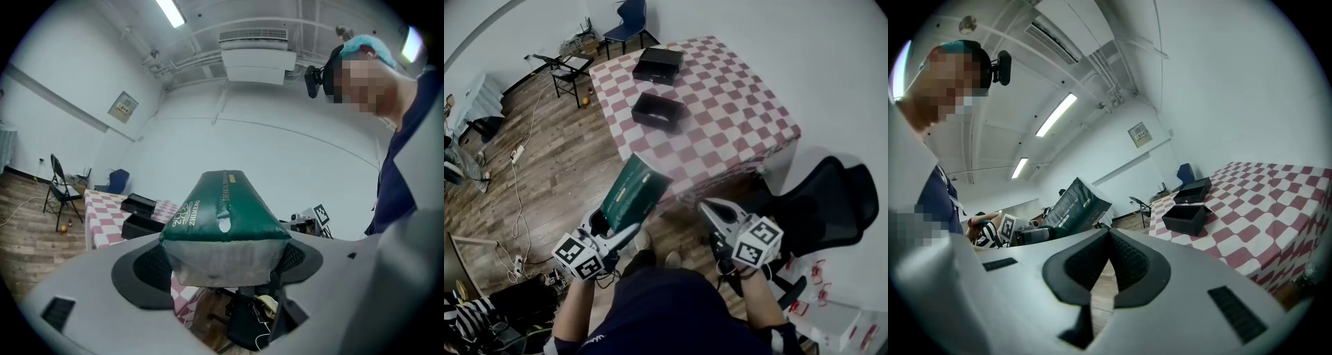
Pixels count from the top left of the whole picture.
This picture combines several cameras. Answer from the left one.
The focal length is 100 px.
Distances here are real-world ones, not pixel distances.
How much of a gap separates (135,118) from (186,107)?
3.916 feet

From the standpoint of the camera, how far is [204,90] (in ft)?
5.47

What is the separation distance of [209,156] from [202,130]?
1.543 feet

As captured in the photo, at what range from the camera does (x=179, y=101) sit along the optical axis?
5.969 feet

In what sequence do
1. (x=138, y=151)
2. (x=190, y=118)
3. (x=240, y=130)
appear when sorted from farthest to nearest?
(x=138, y=151) > (x=190, y=118) > (x=240, y=130)

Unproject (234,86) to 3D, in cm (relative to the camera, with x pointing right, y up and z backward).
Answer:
(21.6, 159.7, -147.3)

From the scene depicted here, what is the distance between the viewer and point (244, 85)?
4.636 ft

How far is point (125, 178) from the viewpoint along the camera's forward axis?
4.812ft

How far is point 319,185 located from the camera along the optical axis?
2.828ft

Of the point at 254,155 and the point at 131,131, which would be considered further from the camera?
the point at 131,131

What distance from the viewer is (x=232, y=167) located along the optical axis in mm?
1179

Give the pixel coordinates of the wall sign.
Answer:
[123,106]

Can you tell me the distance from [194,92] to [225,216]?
2.51 metres

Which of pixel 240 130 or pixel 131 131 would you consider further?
pixel 131 131

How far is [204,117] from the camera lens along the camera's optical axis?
1.49 m

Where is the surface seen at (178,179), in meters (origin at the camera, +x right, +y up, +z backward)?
(-0.589, -0.029, -1.371)

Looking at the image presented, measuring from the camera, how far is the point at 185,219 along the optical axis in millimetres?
65

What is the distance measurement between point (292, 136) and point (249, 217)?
1.37 m

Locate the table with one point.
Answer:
[104, 212]
